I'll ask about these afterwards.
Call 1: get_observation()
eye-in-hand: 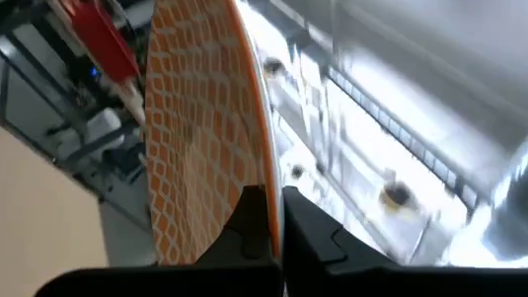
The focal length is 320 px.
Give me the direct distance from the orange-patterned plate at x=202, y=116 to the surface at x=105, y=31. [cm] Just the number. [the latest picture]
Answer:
245.5
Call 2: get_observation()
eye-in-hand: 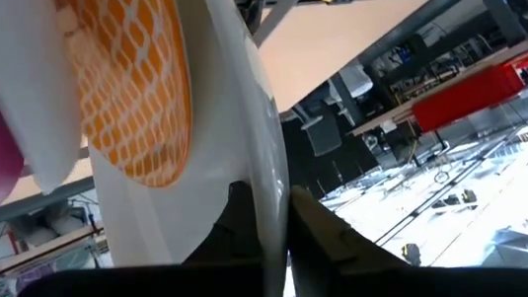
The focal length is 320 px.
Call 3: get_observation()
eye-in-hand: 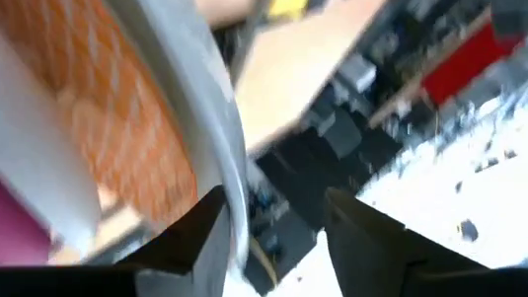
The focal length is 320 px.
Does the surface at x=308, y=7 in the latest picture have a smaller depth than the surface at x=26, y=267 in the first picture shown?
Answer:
Yes
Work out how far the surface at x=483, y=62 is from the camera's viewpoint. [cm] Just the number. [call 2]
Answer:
193.0
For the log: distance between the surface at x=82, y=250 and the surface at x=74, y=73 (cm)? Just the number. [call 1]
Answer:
229.1
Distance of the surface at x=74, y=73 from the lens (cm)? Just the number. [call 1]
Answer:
292.2
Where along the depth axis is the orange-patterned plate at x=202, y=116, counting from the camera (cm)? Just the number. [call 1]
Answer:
14.8
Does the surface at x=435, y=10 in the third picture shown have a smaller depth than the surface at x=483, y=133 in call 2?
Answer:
Yes
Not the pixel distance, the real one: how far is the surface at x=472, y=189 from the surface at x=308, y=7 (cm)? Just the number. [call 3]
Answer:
432.6
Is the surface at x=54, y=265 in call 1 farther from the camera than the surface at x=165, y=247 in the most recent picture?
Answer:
Yes
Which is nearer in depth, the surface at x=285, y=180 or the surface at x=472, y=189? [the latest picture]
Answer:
surface at x=472, y=189
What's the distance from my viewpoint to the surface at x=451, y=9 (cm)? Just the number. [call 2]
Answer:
269.8
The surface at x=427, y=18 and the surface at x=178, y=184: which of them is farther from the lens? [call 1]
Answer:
surface at x=427, y=18
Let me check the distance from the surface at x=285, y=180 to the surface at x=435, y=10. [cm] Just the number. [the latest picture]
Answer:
294.3
